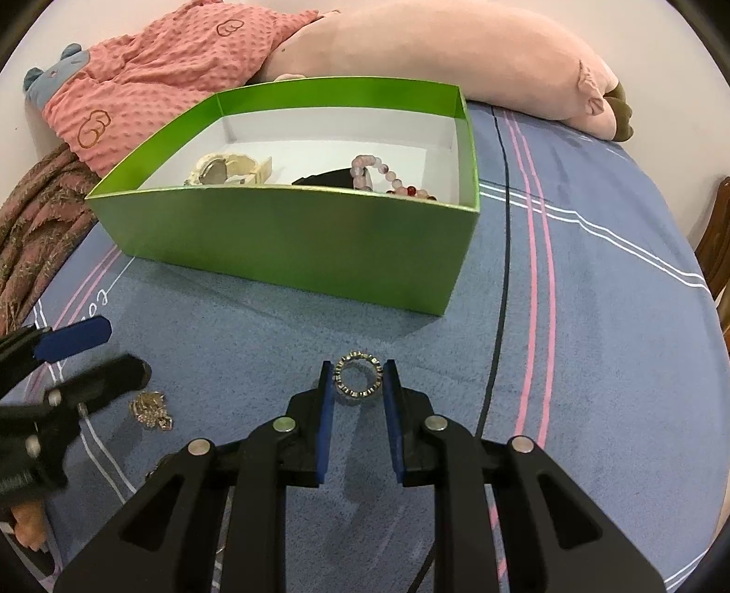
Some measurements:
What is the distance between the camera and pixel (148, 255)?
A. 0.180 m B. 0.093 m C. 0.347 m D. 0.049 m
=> A
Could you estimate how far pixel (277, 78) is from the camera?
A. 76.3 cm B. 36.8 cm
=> B
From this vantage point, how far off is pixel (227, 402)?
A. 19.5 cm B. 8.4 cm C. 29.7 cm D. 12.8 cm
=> D
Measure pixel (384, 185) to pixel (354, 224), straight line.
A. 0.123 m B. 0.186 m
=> A
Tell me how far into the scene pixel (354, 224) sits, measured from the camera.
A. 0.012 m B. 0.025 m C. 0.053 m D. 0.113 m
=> D
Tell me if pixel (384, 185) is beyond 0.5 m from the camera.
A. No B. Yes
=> A
